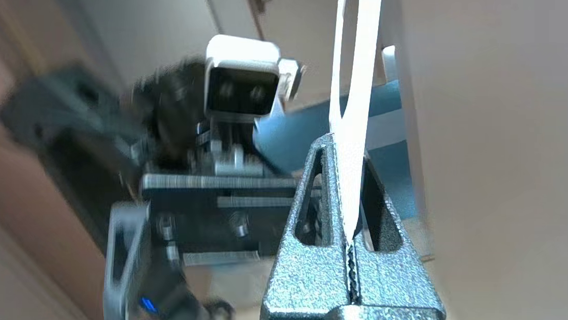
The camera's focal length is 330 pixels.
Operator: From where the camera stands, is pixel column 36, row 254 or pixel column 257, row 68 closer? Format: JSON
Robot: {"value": "pixel column 257, row 68"}
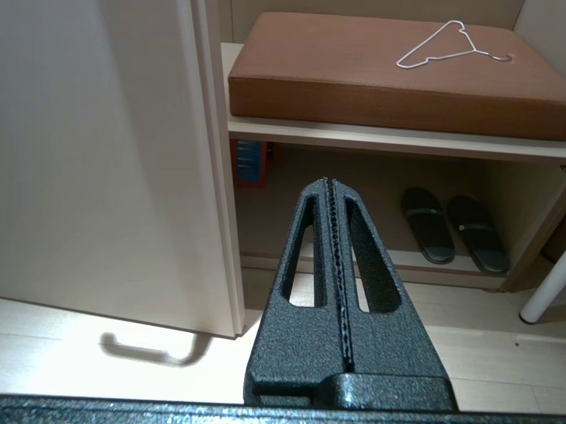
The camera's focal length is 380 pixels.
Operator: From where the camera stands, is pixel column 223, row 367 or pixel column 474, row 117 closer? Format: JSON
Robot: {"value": "pixel column 474, row 117"}
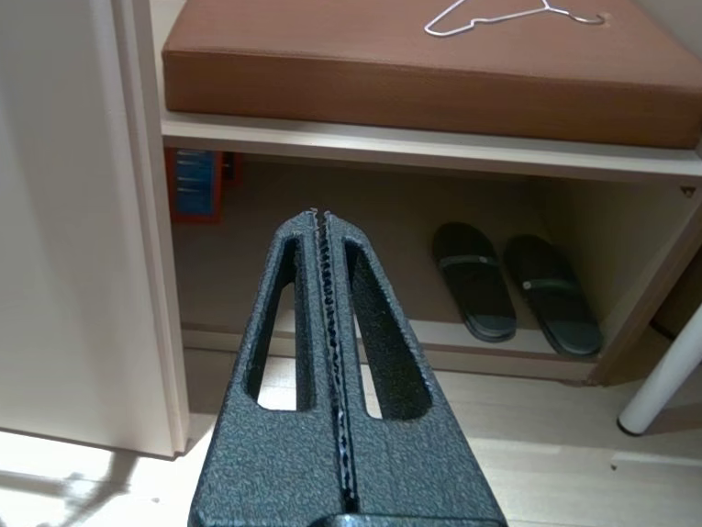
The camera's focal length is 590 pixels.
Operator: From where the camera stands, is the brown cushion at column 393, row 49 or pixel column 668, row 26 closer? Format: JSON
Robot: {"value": "brown cushion at column 393, row 49"}
